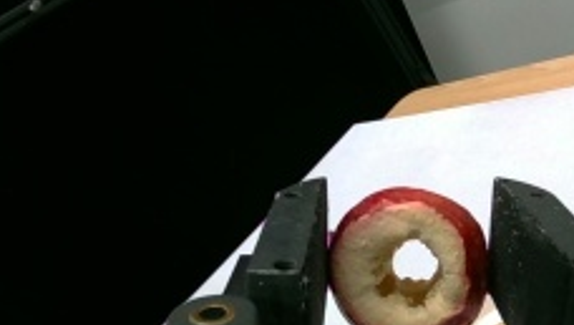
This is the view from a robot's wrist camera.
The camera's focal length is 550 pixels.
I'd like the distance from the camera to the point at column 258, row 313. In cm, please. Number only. 6.9
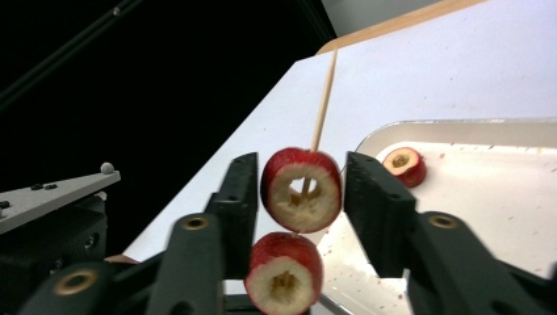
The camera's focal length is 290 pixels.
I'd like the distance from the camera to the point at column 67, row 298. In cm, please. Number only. 4.9
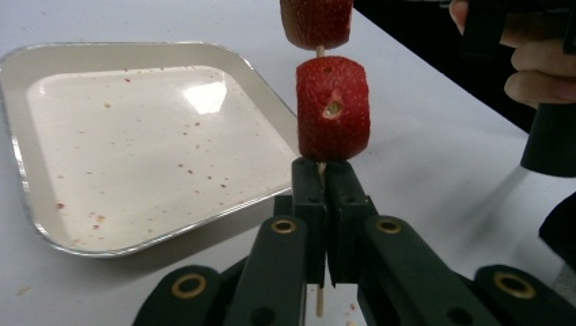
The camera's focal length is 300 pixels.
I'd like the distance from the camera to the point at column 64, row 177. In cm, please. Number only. 14.2
